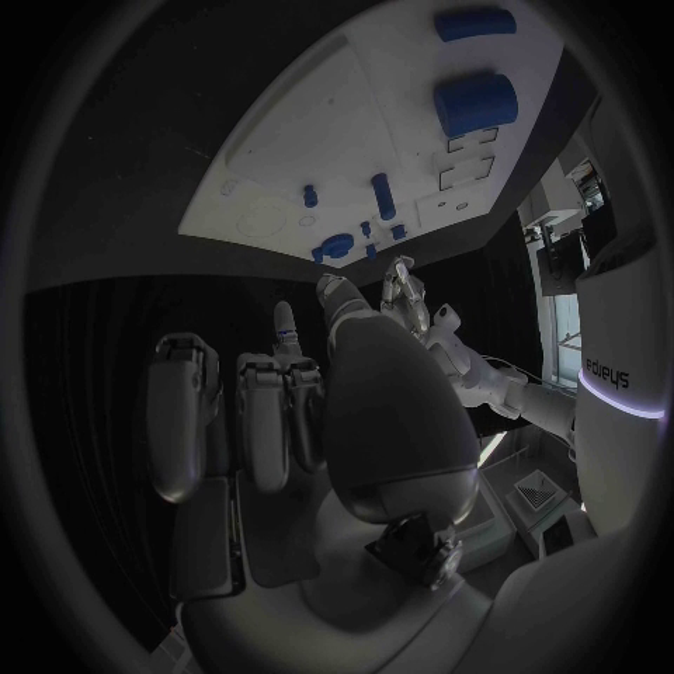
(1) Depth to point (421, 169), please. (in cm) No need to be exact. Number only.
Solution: 17
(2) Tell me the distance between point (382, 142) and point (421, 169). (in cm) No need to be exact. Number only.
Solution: 9
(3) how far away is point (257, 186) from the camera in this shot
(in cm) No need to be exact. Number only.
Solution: 15
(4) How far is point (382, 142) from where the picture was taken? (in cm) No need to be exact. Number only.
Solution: 12
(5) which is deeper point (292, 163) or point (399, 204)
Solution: point (399, 204)
